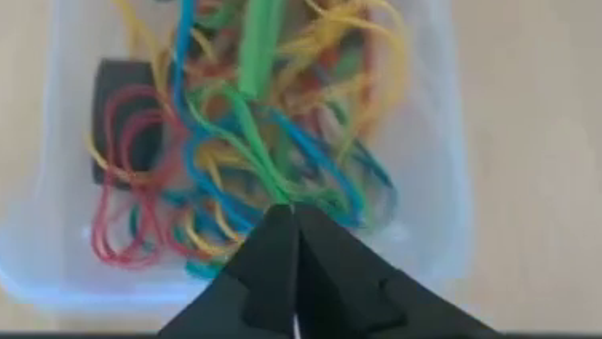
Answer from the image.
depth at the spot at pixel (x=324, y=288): 76 mm.
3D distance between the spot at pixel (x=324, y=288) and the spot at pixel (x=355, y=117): 143 mm.
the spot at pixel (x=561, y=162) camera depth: 232 mm.
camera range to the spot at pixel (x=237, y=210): 195 mm.
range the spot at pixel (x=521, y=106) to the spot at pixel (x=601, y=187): 45 mm.
